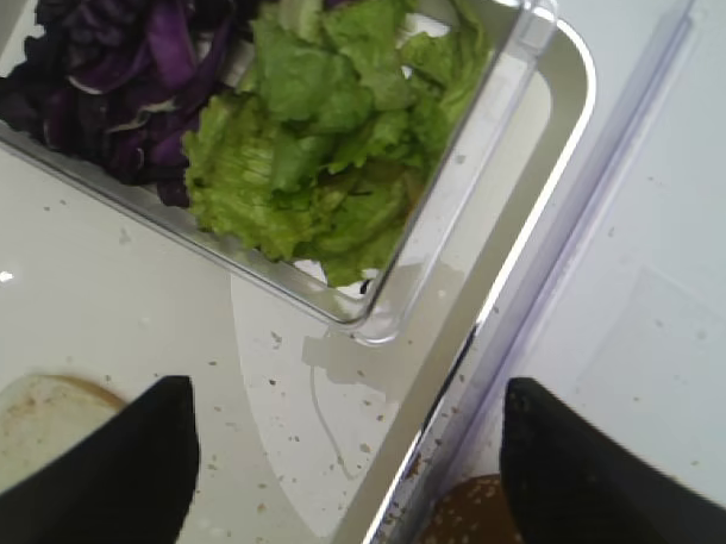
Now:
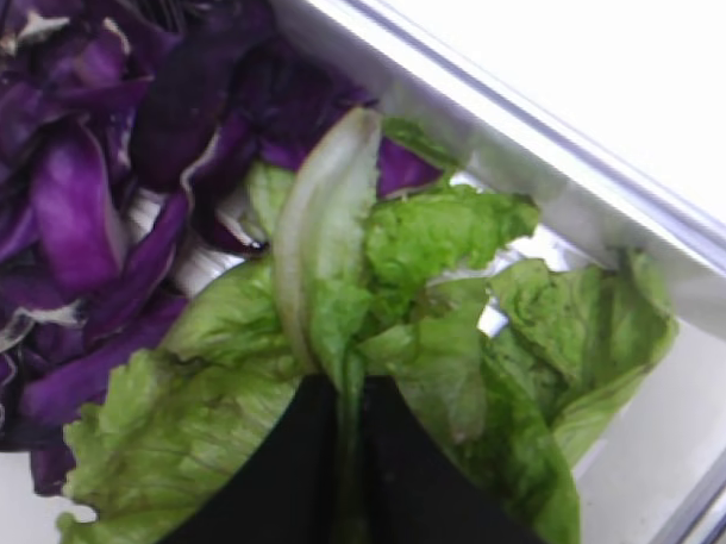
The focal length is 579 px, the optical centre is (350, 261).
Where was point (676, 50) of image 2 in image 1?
out of view
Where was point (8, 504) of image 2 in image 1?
[142, 236]
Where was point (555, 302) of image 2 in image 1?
[434, 52]
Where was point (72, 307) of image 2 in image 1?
[171, 100]
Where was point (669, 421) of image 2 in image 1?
[508, 112]
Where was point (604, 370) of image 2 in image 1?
[459, 73]
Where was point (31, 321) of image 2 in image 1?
[148, 114]
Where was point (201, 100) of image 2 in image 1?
out of view
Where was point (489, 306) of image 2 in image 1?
[401, 64]
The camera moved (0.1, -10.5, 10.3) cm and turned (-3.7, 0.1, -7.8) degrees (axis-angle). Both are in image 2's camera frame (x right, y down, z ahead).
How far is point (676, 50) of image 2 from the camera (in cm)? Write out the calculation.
Match in image 1: out of view, so can't triangulate
Estimated depth ≈ 13.2 cm
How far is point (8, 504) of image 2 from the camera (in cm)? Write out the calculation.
Match in image 1: (142, 236)
Lens distortion: small
Corrected for the turn = (142, 236) rotated by (3.7, -0.1, 7.8) degrees = (147, 170)
Disparity in y = 170 - 504 = -334 px
Pixels from centre = 170 - 261 = -91 px
Depth = (focal length · move down - pixels from centre · move ahead) / disparity = (579 · (-10.5) - (-91) · 10.3) / (-334) = (-6079.5 - (-937.3)) / (-334) = -5142.2 / (-334) = 15.4 cm
